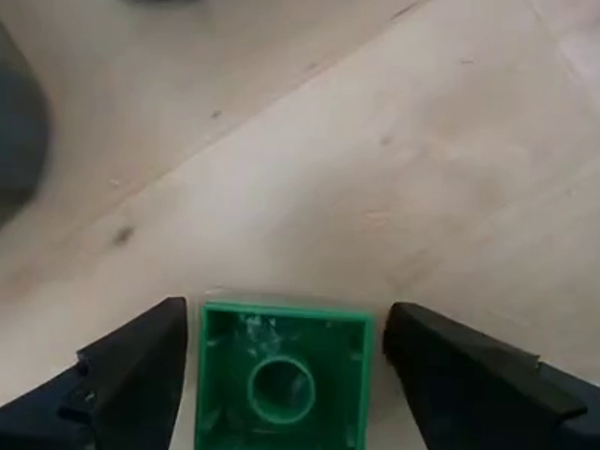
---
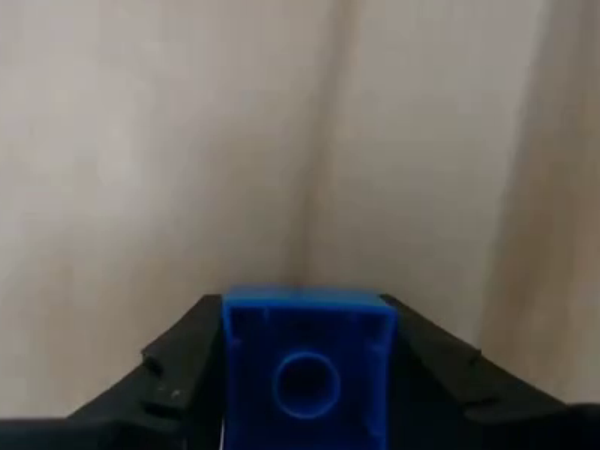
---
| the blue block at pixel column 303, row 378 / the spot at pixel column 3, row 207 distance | 75 mm |
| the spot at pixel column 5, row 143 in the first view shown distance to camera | 101 mm |
